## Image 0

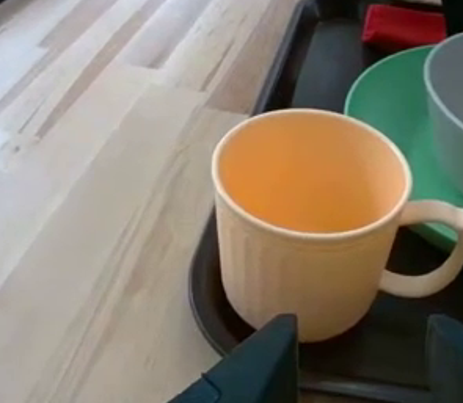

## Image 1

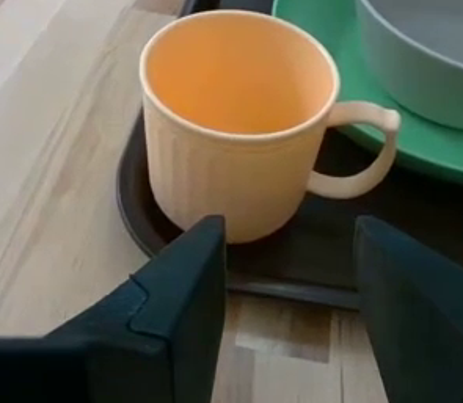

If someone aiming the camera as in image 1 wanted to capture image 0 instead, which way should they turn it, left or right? Left
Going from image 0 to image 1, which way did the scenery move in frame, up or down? Up
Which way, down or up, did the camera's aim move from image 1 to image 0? Up
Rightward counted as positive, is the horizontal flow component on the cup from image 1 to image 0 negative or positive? Positive
